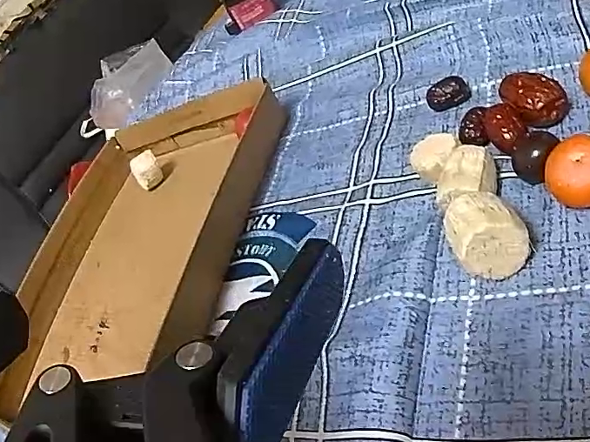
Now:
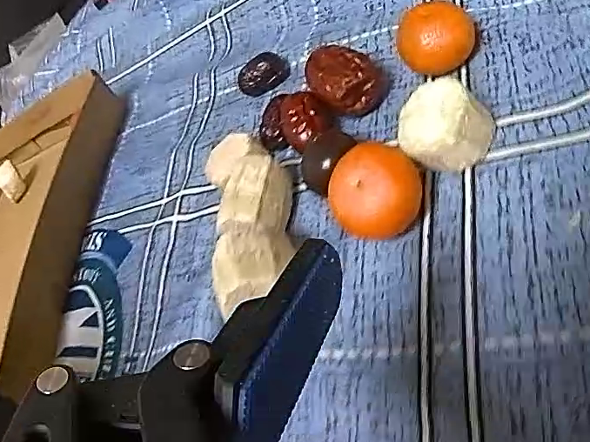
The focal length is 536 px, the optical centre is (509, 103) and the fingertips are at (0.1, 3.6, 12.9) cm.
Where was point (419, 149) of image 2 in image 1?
out of view
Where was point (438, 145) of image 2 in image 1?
out of view
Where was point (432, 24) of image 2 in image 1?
out of view
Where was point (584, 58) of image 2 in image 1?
out of view
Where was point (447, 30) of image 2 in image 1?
out of view
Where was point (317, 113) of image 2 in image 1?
[518, 120]
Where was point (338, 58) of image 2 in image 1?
[536, 80]
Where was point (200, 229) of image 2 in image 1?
[397, 209]
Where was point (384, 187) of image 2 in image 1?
out of view
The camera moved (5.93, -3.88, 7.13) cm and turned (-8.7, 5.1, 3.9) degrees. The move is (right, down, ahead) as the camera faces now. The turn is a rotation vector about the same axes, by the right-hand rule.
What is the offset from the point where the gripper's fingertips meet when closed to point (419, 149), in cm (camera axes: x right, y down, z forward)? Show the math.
In image 1: out of view, so can't triangulate
Depth ≈ 18.3 cm
Right of the camera = (x - centre x) · depth / focal length = (419 - 509) · 18.3 / 536 = -3.1 cm
Down from the camera = (y - centre y) · depth / focal length = (149 - 103) · 18.3 / 536 = 1.6 cm
Offset = (right, down, depth) - fingertips = (-3.1, 1.6, 18.3) - (0.1, 3.6, 12.9) = (-3.2, -2.0, 5.4) cm
Between the fingers? no
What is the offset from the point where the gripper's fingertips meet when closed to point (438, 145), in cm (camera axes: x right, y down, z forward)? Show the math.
In image 1: out of view, so can't triangulate
Depth ≈ 18.1 cm
Right of the camera = (x - centre x) · depth / focal length = (438 - 509) · 18.1 / 536 = -2.4 cm
Down from the camera = (y - centre y) · depth / focal length = (145 - 103) · 18.1 / 536 = 1.4 cm
Offset = (right, down, depth) - fingertips = (-2.4, 1.4, 18.1) - (0.1, 3.6, 12.9) = (-2.5, -2.2, 5.2) cm
Between the fingers? no
